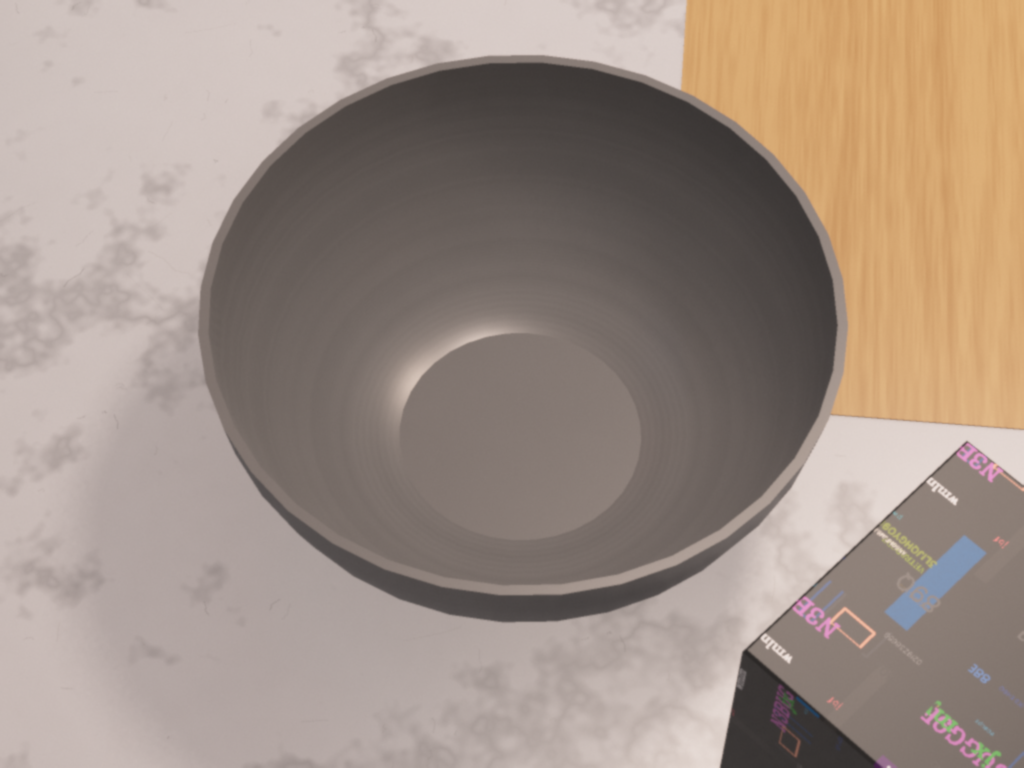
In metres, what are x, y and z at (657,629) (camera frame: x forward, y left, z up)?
(0.764, -0.044, -0.074)

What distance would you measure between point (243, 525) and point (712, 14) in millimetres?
255

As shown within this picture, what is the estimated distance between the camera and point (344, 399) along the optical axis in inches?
31.22

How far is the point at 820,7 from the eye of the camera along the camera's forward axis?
894 millimetres

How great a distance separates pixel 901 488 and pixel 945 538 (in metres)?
0.24

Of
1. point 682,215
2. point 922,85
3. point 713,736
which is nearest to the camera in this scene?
point 713,736

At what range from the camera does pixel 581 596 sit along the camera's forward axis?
69.0 centimetres

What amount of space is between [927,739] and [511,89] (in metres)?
0.33

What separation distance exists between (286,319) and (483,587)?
0.14m

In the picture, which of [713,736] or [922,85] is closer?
[713,736]

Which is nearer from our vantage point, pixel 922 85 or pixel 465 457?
pixel 465 457

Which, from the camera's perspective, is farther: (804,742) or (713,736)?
(713,736)

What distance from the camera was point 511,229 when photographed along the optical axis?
0.82 meters

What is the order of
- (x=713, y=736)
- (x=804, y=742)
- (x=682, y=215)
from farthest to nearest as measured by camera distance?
1. (x=682, y=215)
2. (x=713, y=736)
3. (x=804, y=742)

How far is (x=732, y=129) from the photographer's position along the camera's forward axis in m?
0.77

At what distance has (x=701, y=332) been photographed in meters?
0.80

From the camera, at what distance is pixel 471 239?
32.11 inches

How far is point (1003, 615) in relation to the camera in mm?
540

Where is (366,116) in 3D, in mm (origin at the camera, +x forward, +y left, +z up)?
(781, 45, 82)

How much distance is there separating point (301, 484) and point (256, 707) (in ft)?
0.22

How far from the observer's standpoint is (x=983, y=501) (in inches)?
21.84

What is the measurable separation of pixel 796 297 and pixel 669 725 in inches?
5.27

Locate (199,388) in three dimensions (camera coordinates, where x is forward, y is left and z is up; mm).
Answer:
(808, 99, -1)
